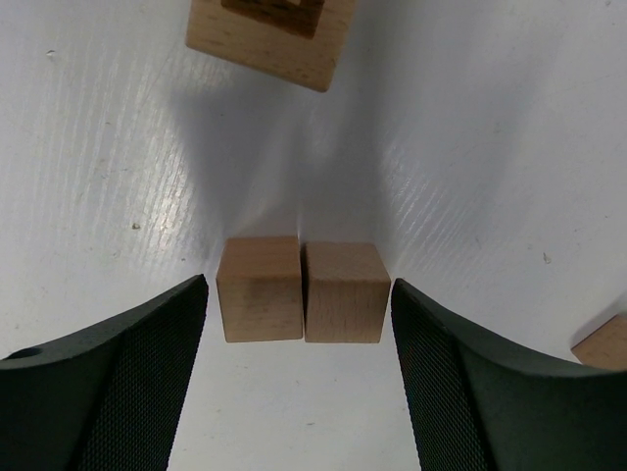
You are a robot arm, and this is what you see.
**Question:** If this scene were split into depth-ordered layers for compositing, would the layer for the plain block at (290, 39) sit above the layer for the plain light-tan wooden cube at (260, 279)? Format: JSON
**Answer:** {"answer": "yes"}

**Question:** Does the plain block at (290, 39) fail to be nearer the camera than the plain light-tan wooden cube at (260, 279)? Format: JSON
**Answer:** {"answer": "no"}

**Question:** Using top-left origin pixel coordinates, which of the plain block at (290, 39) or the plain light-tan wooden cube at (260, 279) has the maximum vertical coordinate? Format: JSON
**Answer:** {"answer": "the plain light-tan wooden cube"}

